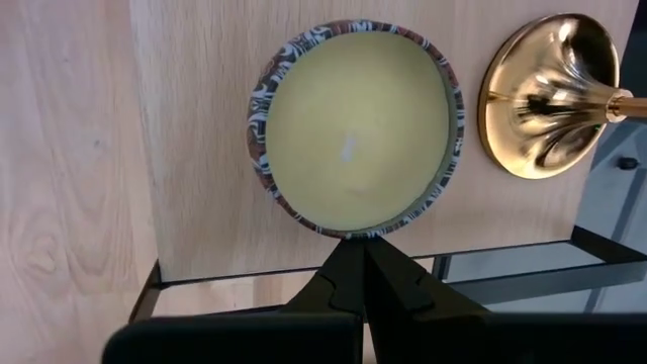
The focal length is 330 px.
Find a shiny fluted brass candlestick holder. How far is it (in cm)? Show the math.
Location: (551, 97)
Endpoints: (481, 140), (615, 52)
Size in the image = sqrt((615 - 481)^2 + (140 - 52)^2) = 160 px
Physical size ≈ 6.5 cm
Distance = focal length * physical size / size in the image = 330 * 6.5 / 160 = 13.4 cm
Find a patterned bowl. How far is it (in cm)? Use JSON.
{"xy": [299, 46], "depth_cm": 7.7}
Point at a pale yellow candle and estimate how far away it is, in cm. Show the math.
Location: (358, 124)
Endpoints: (352, 33), (362, 227)
Size in the image = sqrt((362 - 352)^2 + (227 - 33)^2) = 194 px
Physical size ≈ 5.4 cm
Distance = focal length * physical size / size in the image = 330 * 5.4 / 194 = 9.2 cm
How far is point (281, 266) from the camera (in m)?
0.132
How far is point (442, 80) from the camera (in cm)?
9.0
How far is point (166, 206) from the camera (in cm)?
11.4
